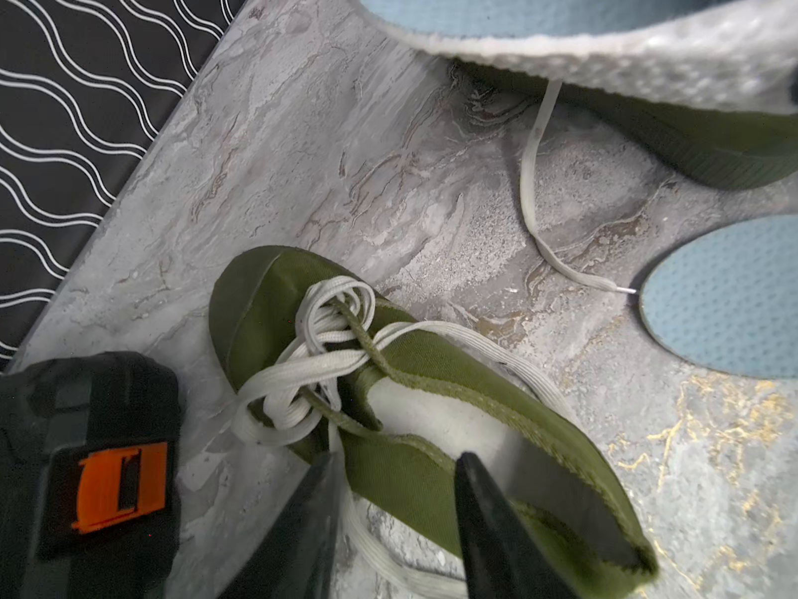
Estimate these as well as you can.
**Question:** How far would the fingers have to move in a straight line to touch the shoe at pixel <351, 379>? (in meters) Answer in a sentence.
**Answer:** The gap from the gripper tips to the shoe at pixel <351, 379> is around 0.056 m.

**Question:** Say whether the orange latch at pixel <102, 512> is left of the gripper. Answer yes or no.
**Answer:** yes

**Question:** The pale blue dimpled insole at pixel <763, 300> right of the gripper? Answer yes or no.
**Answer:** yes

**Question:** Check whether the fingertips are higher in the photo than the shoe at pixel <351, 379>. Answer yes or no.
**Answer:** No.

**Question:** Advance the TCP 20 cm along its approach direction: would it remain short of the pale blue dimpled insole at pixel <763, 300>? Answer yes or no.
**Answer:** no

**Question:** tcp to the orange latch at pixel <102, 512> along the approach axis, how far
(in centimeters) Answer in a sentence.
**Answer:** The axial distance from the jaws to the orange latch at pixel <102, 512> is 4.5 cm.

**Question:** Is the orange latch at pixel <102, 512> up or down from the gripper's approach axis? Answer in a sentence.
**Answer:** In gripper coordinates, pointing straight at the orange latch at pixel <102, 512> requires the gripper to move down.

